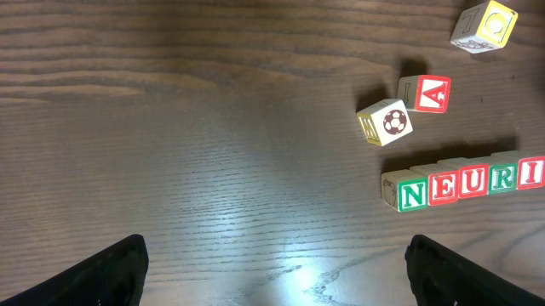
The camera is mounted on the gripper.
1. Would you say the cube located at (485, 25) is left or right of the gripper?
Hmm, right.
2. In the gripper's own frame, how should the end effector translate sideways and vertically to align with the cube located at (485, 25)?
It's 6.9 inches to the right and 2.7 inches up.
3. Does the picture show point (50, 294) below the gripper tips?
Yes.
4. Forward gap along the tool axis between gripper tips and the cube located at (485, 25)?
It's 7.1 inches.
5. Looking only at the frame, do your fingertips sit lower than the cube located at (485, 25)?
Yes.
